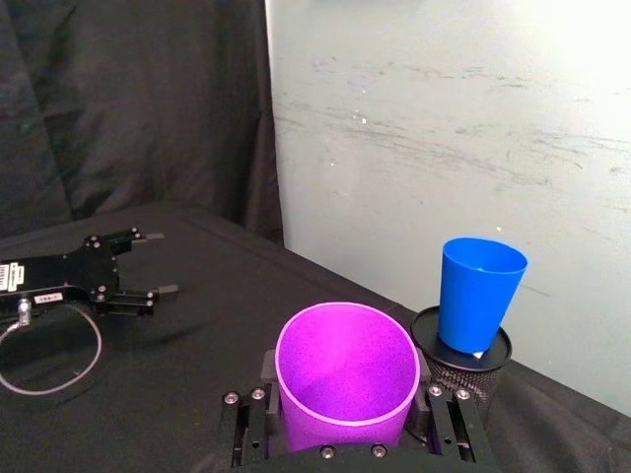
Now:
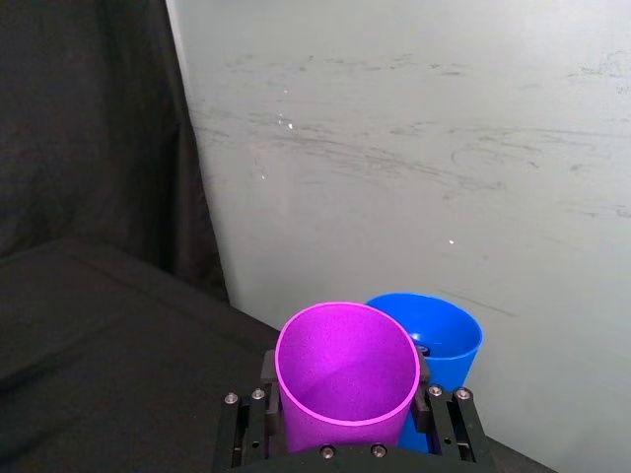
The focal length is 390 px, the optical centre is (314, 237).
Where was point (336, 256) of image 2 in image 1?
[391, 237]
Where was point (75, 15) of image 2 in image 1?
[198, 16]
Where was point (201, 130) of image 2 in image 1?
[279, 119]
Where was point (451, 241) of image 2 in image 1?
[498, 228]
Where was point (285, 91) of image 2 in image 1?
[363, 90]
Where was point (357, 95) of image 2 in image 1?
[428, 98]
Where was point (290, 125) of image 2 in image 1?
[363, 120]
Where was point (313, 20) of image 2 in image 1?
[396, 32]
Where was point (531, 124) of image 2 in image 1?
[580, 132]
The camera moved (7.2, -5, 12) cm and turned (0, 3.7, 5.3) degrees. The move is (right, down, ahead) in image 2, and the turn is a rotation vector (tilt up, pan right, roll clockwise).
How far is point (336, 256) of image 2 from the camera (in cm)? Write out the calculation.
In image 1: (391, 237)
Lens distortion: small
With the camera's turn undone = (391, 237) rotated by (0, -3.7, -5.3) degrees = (365, 231)
Parallax in x = 365 - 336 = 29 px
Pixels from centre = 365 - 314 = 51 px
Depth = (focal length × move right - pixels from centre × move ahead) / parallax = (390 × 7.2 - 51 × 12) / 29 = (2808 - 612) / 29 = 2196 / 29 = 75.7 cm
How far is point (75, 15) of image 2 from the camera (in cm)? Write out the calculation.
In image 1: (198, 16)
Lens distortion: small
With the camera's turn undone = (198, 16) rotated by (0, -3.7, -5.3) degrees = (149, 24)
Parallax in x = 149 - 75 = 74 px
Pixels from centre = 149 - 314 = -165 px
Depth = (focal length × move right - pixels from centre × move ahead) / parallax = (390 × 7.2 - (-165) × 12) / 74 = (2808 - (-1980)) / 74 = 4788 / 74 = 64.7 cm
